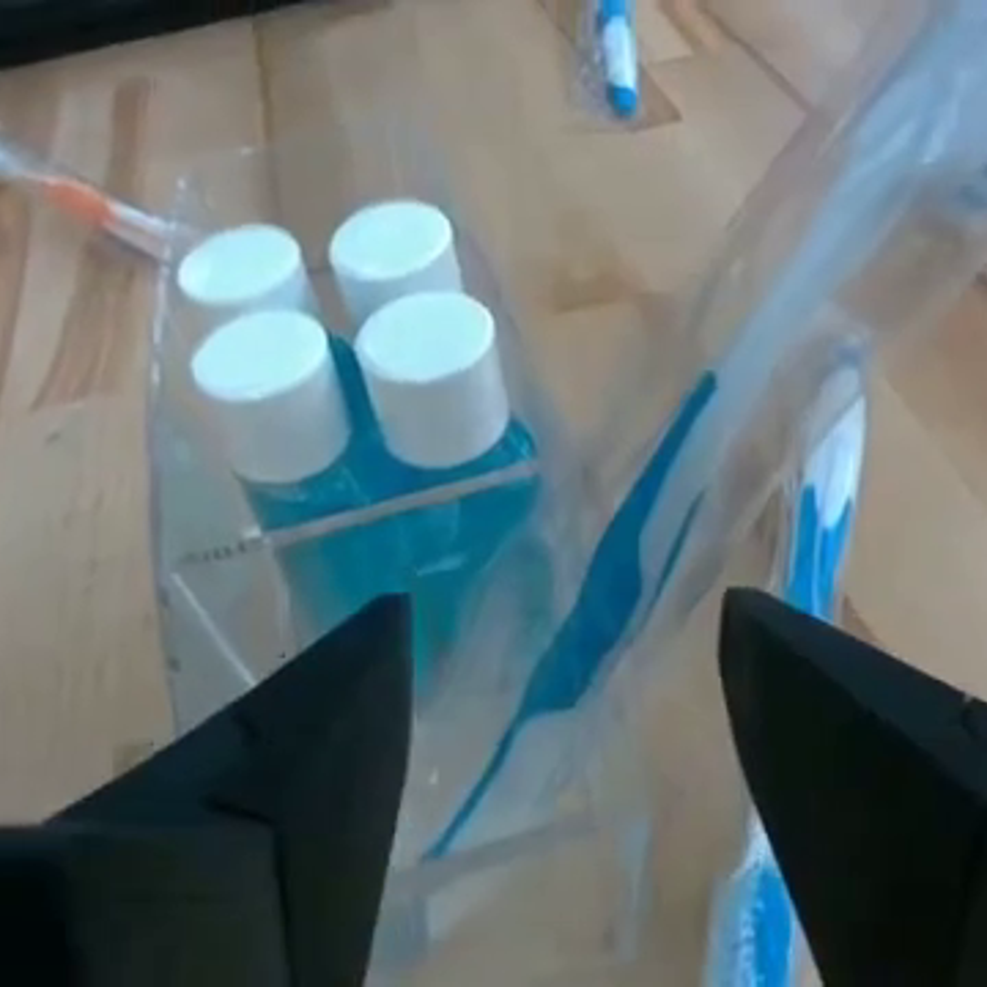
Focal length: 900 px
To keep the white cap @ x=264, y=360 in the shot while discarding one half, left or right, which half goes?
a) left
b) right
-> b
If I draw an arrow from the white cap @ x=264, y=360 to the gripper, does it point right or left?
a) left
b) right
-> b
